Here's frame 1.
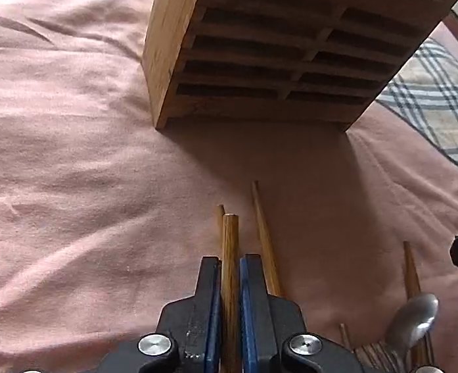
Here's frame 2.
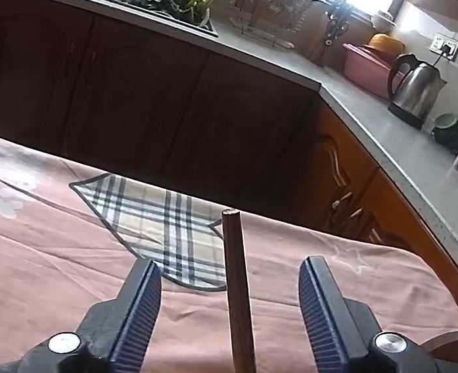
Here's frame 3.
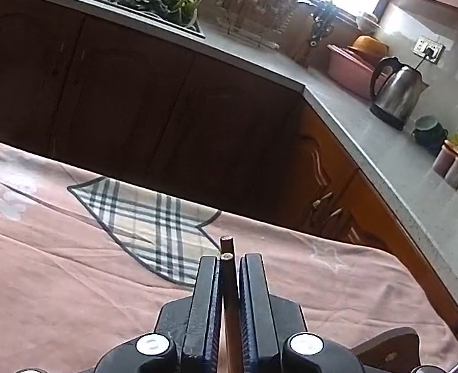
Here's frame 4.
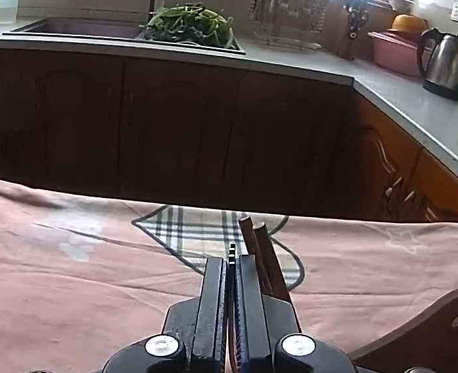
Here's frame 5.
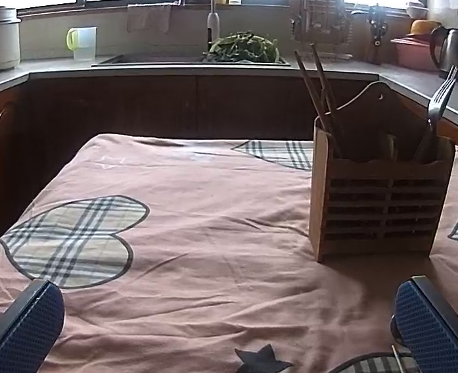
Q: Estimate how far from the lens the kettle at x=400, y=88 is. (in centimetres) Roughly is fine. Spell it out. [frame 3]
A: One hundred thirty-five centimetres
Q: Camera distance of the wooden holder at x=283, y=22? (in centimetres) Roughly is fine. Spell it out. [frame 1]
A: Eighteen centimetres
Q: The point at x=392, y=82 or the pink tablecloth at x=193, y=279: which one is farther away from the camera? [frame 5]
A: The point at x=392, y=82
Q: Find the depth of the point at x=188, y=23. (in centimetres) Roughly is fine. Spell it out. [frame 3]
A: One hundred thirty-one centimetres
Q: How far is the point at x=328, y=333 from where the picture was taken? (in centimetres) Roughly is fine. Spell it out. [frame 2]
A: Nine centimetres
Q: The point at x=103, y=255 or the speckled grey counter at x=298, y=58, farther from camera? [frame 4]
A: The speckled grey counter at x=298, y=58
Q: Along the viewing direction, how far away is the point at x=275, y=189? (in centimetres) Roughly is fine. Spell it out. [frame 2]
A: One hundred thirty-six centimetres
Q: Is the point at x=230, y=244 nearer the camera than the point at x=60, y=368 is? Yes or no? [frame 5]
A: No
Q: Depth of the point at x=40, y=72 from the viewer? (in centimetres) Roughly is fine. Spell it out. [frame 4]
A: One hundred fourteen centimetres
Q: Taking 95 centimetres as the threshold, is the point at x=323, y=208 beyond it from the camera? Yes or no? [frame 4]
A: Yes
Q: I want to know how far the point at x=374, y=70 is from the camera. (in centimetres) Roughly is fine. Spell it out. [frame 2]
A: One hundred fifty centimetres
